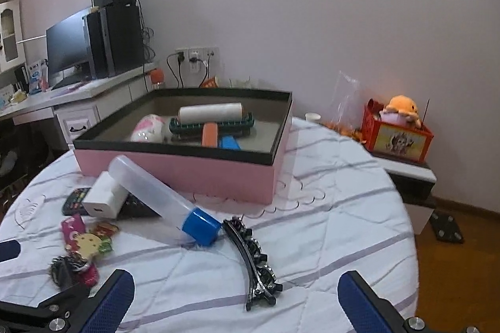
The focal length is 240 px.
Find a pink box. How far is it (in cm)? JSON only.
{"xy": [244, 174], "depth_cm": 23.6}
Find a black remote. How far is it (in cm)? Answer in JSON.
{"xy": [134, 208], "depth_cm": 23.8}
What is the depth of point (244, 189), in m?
0.246
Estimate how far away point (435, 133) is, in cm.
92.3
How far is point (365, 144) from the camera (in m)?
0.993
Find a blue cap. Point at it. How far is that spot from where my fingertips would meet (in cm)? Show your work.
Where the fingertips would meet: at (236, 270), depth ≈ 12.9 cm
Blue cap: at (198, 224), depth ≈ 20.3 cm
Forward = object depth − fingertip depth = 20.3 − 12.9 = 7.4 cm
Right of the fingertips ≈ -3.1 cm
Down from the fingertips ≈ -1.9 cm
Total distance = √(forward² + right² + down²) = √(7.4² + (-3.1)² + (-1.9)²) = 8.2 cm
